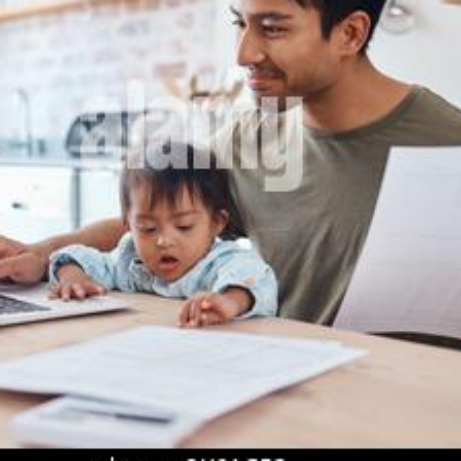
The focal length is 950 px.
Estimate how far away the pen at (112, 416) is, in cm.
69.8
